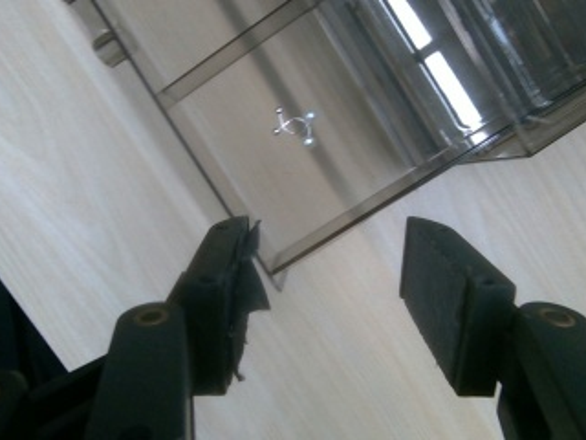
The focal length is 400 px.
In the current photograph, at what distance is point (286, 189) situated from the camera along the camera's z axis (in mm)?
225

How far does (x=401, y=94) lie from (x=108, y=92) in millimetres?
162

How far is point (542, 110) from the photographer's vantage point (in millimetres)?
118

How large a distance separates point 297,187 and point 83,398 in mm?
173

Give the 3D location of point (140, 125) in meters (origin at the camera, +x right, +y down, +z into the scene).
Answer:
(-0.085, -0.052, 0.220)

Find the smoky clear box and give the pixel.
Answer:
(379, 101)

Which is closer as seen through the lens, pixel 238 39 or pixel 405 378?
pixel 238 39

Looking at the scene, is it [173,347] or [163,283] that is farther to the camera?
[163,283]

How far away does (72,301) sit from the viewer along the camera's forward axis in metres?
0.229

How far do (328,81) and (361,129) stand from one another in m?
0.032

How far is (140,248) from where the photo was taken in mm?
227

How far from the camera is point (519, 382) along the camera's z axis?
67 mm

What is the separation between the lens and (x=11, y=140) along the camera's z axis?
21.9 cm

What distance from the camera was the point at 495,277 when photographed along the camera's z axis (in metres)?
0.073

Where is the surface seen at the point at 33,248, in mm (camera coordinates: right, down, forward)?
(-148, 16, 226)

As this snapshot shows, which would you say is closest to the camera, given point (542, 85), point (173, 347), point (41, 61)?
point (173, 347)

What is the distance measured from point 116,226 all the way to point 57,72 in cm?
9.0

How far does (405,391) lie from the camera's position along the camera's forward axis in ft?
0.785
